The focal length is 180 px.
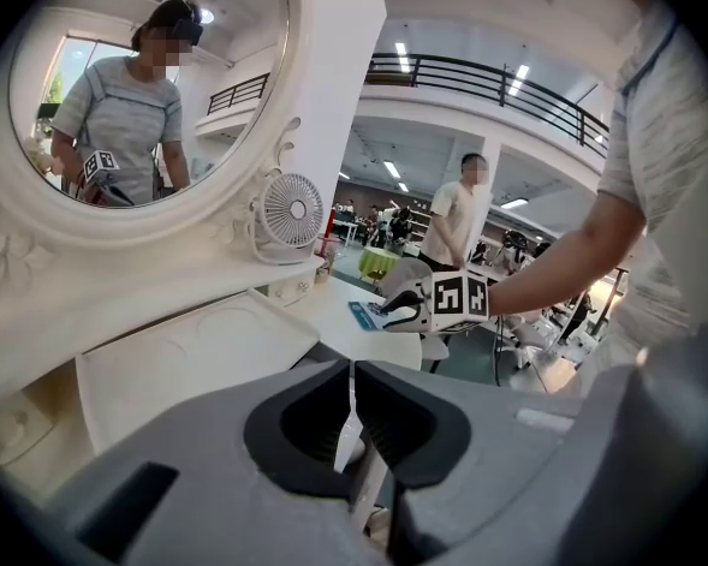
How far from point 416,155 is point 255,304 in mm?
4325

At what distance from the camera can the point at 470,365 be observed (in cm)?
163.7

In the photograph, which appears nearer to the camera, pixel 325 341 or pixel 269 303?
pixel 269 303

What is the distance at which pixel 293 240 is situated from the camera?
13.70 inches

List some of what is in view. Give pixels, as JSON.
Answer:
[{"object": "big ornate mirror", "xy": [148, 77]}]

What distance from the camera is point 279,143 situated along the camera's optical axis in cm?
31.4

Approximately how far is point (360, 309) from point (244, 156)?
42.1 cm

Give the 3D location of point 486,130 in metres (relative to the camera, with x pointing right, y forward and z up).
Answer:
(1.670, 1.527, 1.878)

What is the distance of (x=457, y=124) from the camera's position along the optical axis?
1.650 m

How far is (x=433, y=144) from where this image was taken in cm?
257.8

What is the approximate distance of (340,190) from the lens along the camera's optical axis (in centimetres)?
450.9

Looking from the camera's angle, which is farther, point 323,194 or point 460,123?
point 460,123

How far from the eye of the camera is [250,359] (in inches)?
6.68

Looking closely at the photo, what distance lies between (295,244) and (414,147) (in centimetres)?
391.8

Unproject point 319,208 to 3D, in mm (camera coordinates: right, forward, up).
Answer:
(-78, 384, 167)

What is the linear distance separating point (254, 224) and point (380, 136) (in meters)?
3.894

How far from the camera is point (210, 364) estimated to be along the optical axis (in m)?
0.145

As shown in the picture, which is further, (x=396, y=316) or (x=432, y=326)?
(x=396, y=316)
